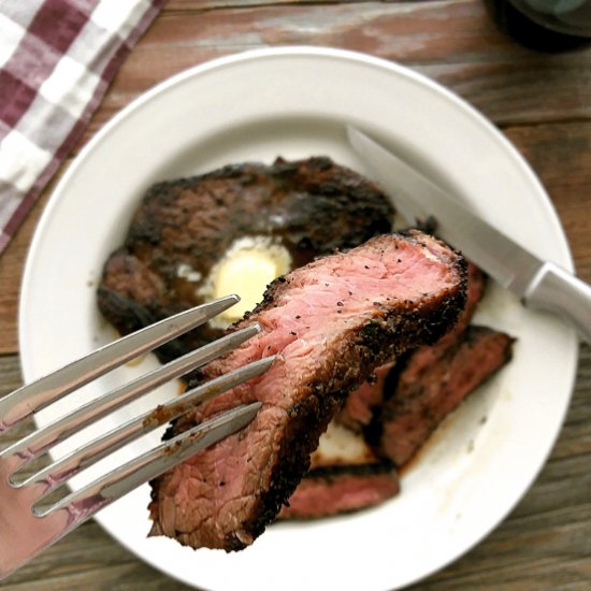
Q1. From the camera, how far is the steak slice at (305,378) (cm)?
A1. 19.1

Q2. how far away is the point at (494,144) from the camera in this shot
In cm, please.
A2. 24.3

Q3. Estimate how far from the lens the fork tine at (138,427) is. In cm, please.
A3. 19.1

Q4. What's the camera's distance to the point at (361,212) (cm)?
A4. 25.0

